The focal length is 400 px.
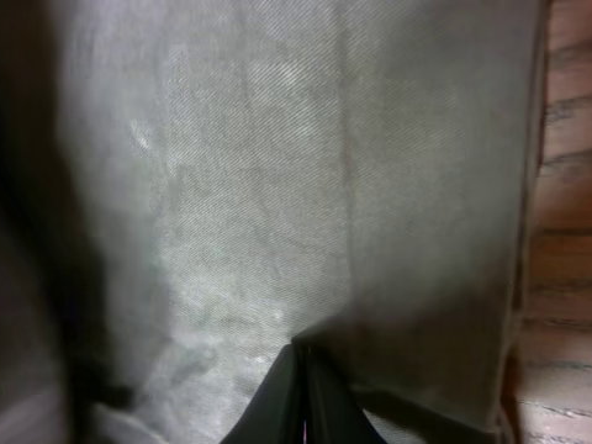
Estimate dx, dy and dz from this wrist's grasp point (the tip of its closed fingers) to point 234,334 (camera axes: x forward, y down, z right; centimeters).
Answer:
(1.6, -0.3, -1.8)

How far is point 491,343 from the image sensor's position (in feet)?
0.26

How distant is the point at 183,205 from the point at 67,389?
105 mm

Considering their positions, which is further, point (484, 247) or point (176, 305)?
point (176, 305)

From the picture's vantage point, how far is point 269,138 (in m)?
0.09

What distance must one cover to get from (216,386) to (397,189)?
8.4cm

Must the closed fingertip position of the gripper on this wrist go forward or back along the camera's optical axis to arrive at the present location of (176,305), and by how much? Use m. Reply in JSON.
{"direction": "forward", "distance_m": 0.028}

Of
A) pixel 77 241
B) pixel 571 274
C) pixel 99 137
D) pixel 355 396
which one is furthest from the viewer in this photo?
pixel 77 241

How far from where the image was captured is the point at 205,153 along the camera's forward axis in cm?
9.8

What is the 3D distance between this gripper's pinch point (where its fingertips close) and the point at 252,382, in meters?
0.02

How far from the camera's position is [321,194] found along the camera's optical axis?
8.4 cm

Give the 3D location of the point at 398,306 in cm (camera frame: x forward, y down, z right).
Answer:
(8.3, 1.8, 2.2)

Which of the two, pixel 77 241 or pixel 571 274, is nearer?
pixel 571 274

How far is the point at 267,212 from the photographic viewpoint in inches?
3.67

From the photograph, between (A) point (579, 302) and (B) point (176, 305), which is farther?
(B) point (176, 305)

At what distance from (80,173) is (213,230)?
0.184 feet

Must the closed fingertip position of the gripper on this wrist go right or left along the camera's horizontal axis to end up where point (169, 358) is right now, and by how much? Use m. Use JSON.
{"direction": "left", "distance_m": 0.043}

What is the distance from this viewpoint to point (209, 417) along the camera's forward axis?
126 mm

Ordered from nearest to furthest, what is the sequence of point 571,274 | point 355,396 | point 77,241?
point 571,274, point 355,396, point 77,241

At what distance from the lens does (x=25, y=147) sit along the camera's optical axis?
13.8cm

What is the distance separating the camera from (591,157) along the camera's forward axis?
60mm

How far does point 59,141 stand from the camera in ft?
0.42

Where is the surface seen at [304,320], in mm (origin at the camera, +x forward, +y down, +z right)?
(96, 23, 2)

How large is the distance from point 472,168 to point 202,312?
8.3 centimetres

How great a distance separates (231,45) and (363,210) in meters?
0.04

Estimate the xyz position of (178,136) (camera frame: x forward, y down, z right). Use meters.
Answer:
(0.101, -0.021, -0.029)

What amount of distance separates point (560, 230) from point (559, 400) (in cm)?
3.5
